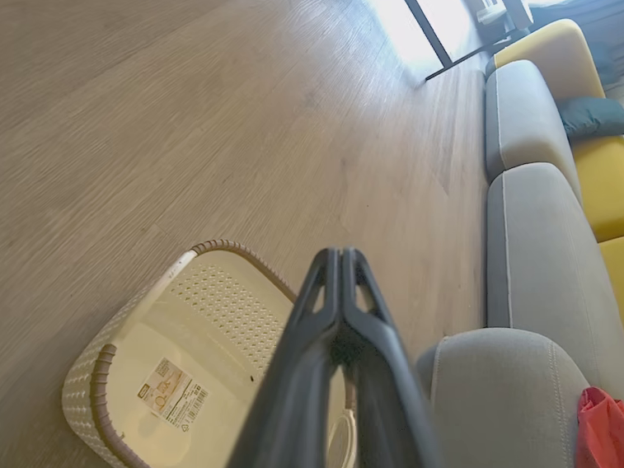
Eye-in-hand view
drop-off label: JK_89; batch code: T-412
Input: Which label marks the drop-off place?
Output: The drop-off label is JK_89.
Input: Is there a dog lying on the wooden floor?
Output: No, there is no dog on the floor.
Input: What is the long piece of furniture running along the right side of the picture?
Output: It is a grey and yellow sofa.
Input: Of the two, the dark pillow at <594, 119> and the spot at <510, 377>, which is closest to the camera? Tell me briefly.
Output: The spot at <510, 377> is closer to the camera.
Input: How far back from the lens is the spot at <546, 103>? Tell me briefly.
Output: About 2.05 m.
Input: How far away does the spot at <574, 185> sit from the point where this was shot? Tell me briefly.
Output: 1.83 m from the camera.
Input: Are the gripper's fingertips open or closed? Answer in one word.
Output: Closed
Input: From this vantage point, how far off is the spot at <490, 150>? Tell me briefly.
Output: 1.96 m from the camera.
